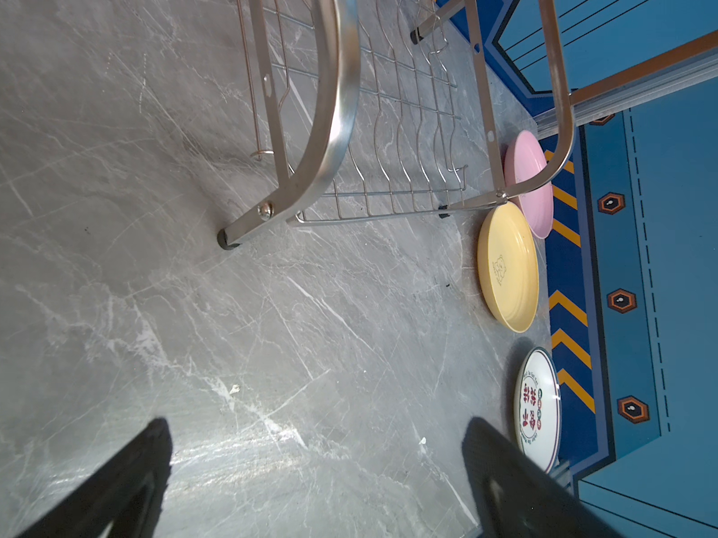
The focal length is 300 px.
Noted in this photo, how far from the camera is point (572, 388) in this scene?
730mm

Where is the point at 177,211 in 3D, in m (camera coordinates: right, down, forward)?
(-0.126, -0.037, 0.194)

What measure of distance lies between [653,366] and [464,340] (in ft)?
1.513

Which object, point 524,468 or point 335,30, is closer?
point 524,468

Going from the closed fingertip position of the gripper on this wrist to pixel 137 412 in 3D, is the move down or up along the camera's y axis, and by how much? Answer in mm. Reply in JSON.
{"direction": "down", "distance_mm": 33}

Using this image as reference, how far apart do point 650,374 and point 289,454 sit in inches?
29.02

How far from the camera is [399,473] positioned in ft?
1.099

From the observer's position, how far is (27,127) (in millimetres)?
142

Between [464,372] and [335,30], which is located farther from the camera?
[464,372]

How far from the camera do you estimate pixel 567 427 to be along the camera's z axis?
2.393ft

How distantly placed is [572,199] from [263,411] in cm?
82.8

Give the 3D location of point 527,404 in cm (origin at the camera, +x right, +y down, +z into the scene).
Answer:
(28.8, 22.1, 57.5)

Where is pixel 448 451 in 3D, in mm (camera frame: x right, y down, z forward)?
(109, 216, 403)

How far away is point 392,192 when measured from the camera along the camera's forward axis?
0.363 m

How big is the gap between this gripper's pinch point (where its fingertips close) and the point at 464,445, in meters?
0.049

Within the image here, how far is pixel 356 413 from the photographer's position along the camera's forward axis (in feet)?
0.975

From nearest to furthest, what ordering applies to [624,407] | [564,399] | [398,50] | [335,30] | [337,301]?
[335,30] < [337,301] < [398,50] < [624,407] < [564,399]

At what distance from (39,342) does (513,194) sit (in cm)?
42.9

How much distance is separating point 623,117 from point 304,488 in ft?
3.006

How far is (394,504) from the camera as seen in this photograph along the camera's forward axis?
324 mm

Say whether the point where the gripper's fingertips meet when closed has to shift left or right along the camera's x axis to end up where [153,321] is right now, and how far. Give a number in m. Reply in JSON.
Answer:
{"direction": "left", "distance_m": 0.119}

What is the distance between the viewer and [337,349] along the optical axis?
0.286 m

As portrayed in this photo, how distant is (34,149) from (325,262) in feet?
0.687

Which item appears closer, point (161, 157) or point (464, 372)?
point (161, 157)

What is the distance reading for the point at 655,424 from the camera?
647 mm

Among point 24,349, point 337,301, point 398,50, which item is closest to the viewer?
point 24,349

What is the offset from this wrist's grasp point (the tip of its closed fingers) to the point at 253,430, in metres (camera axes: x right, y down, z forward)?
(-0.067, 0.065, 0.128)
